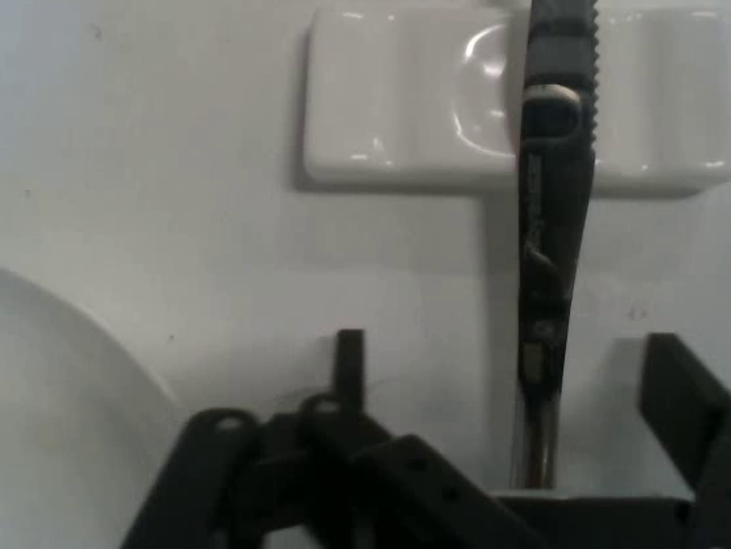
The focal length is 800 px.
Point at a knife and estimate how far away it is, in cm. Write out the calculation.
Pixel: (554, 180)
Opposite edges: (519, 200), (589, 203)
Apparent size = √((589 - 519)² + (203 - 200)²) = 70 px
True size ≈ 1.6 cm
Distance from the camera = focal length × true size / apparent size = 800 × 1.6 / 70 = 18.3 cm
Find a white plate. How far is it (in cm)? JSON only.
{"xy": [13, 404], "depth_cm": 19.9}
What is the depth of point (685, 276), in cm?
19.6
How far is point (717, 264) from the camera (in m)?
0.195
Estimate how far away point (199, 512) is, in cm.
10.4
